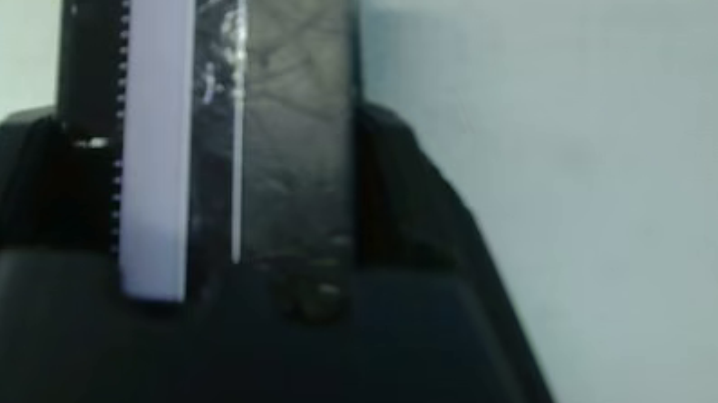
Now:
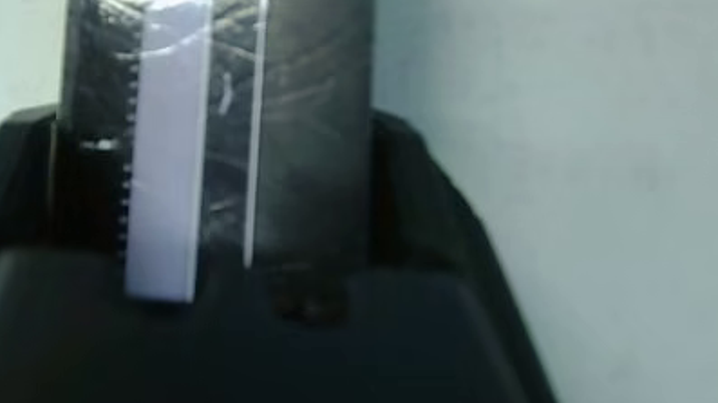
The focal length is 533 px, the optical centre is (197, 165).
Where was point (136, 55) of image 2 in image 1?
[124, 53]
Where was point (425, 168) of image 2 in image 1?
on the gripper
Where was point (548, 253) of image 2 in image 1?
hidden
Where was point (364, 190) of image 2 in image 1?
moved
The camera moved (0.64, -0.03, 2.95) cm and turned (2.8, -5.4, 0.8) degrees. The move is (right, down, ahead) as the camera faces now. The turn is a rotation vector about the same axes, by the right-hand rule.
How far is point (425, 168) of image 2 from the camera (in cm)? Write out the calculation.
Match in image 1: it moves with the camera, so can't triangulate
Depth ≈ 8.8 cm
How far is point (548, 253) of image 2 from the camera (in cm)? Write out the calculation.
Match in image 1: hidden, so can't triangulate
Depth ≈ 12.5 cm
